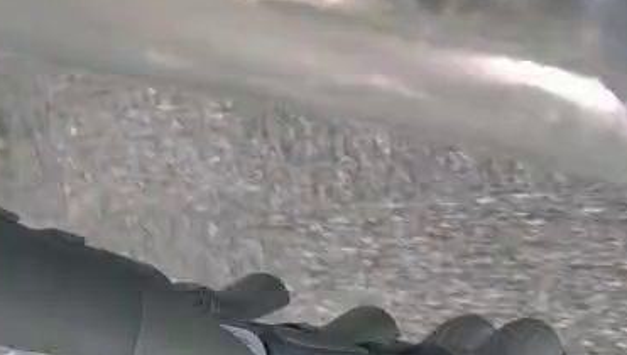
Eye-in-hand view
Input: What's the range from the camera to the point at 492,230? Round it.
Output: Approx. 66 centimetres
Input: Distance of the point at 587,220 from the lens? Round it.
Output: Approx. 61 centimetres
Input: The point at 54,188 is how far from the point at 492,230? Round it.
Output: Approx. 72 centimetres
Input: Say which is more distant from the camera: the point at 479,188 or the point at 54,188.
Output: The point at 54,188
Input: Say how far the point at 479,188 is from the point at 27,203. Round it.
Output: Approx. 80 centimetres
